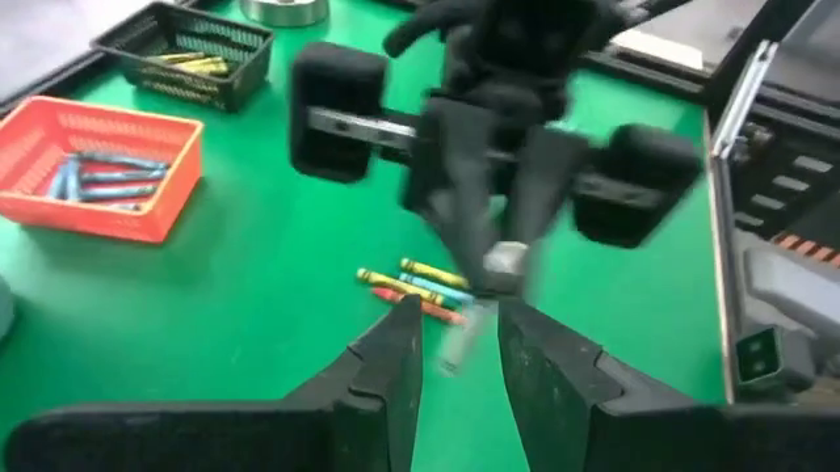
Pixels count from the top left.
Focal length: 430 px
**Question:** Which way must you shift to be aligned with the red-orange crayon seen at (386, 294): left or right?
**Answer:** left

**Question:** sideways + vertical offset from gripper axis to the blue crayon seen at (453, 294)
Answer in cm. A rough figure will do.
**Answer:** 1cm to the right, then 12cm down

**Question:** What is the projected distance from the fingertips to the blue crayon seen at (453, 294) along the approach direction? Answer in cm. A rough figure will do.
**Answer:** about 24cm

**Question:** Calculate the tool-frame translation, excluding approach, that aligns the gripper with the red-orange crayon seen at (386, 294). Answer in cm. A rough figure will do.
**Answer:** 4cm to the left, then 11cm down

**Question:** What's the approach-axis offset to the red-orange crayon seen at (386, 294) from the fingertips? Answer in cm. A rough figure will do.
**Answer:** about 23cm

